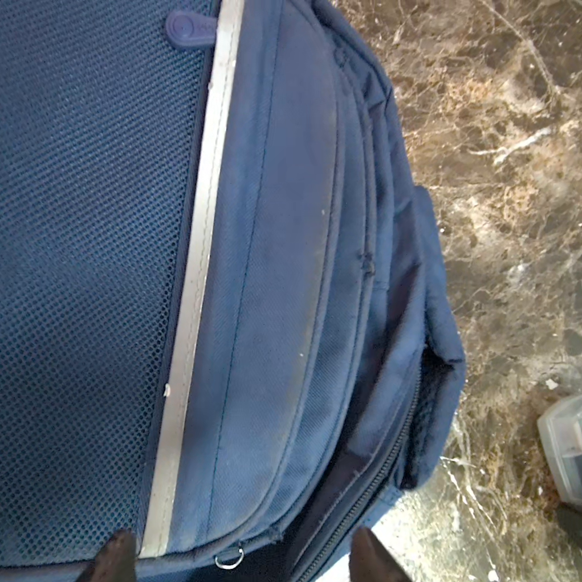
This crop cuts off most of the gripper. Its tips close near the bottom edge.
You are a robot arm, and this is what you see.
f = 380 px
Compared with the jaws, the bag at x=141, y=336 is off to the left.
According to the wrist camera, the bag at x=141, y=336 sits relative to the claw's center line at 21 millimeters up.
